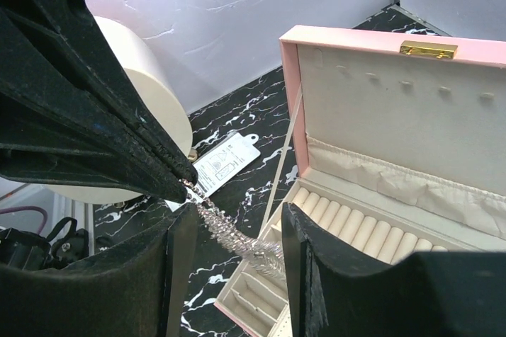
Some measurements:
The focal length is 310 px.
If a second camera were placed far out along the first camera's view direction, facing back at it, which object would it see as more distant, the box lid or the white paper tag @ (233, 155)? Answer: the box lid
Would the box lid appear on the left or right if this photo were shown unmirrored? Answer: right
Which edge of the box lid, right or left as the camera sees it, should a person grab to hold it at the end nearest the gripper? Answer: left
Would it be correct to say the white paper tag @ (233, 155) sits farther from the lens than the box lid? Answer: yes
